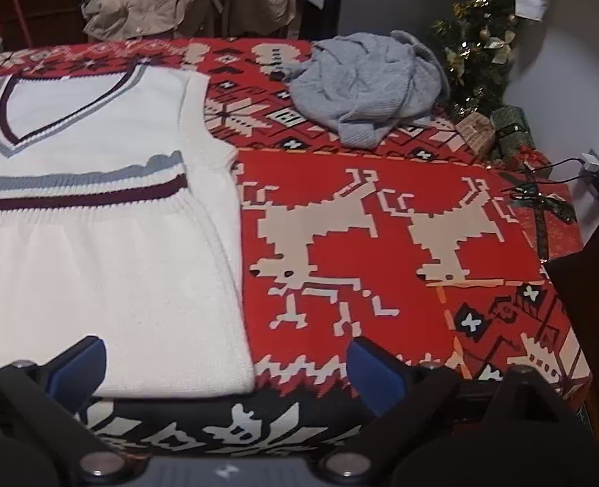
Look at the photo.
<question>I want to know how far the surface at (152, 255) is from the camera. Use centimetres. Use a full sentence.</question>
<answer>The camera sees the surface at (152, 255) at a depth of 24.8 cm.</answer>
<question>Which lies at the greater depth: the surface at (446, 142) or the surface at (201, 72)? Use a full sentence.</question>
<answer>Seen from the camera, of the surface at (446, 142) and the surface at (201, 72) the further one is the surface at (201, 72).</answer>
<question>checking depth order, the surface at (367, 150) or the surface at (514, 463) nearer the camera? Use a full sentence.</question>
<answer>Between the surface at (367, 150) and the surface at (514, 463), the lens is nearest to the surface at (514, 463).</answer>
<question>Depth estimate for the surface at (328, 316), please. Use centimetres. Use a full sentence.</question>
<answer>Measured from the camera, the surface at (328, 316) is 24.4 cm away.</answer>
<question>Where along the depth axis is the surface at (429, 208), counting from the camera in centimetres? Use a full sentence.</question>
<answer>The surface at (429, 208) has a depth from the camera of 33.1 cm.</answer>
